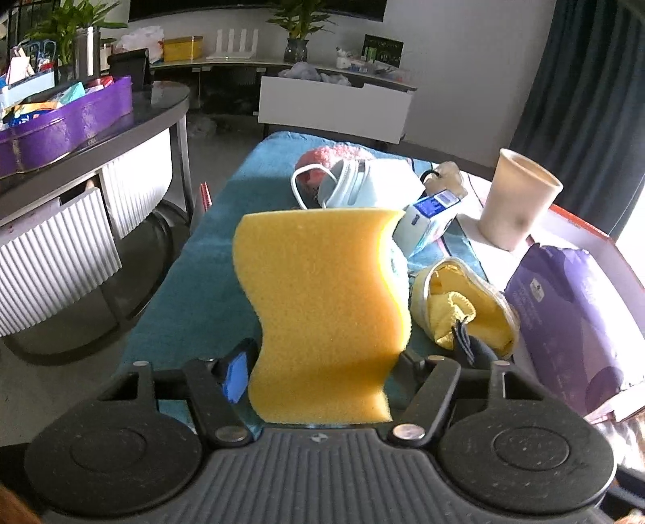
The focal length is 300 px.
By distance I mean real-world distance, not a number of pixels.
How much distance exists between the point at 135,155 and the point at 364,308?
0.480 meters

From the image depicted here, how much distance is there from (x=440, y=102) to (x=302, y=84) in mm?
799

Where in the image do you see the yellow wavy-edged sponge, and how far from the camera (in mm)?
(322, 310), 112 mm

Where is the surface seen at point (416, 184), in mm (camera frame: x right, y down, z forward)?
(75, -73, 224)

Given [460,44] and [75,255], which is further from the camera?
[460,44]

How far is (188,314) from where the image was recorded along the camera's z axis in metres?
0.183

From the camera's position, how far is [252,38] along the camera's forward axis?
108.3cm

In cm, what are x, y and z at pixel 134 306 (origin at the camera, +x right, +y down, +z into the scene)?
(-42.8, 6.9, 59.1)

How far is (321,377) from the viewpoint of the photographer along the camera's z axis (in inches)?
4.72

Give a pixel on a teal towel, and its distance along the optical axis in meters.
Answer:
(193, 306), 0.189 meters

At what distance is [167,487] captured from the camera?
4.0cm

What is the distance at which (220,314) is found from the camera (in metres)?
0.188

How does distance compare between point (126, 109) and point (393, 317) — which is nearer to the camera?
point (393, 317)

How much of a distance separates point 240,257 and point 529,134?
1.646 metres

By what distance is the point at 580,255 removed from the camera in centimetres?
19.2

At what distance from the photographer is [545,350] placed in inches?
6.95

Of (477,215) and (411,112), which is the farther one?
(411,112)

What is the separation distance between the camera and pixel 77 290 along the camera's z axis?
321 mm

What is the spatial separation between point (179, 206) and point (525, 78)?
178.2 centimetres
